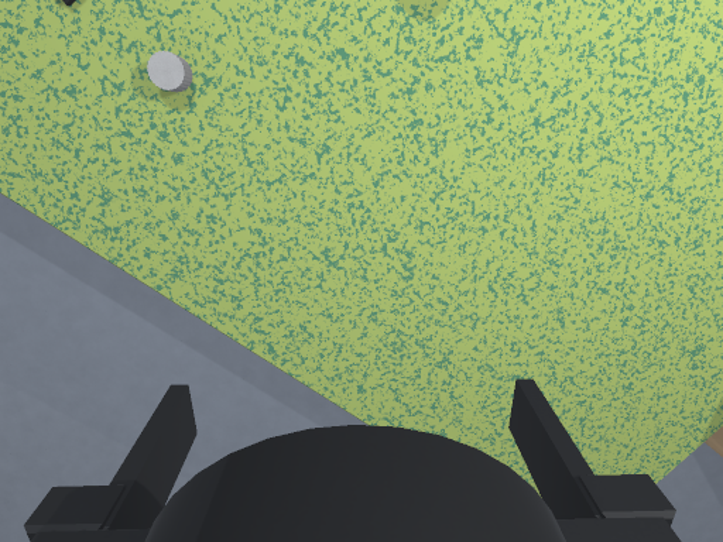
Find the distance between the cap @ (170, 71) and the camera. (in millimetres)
349 millimetres

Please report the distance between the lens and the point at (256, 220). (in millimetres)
412 millimetres

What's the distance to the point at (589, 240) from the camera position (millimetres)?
441 millimetres

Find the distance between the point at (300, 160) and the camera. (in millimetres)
398 millimetres

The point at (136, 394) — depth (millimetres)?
1502 millimetres

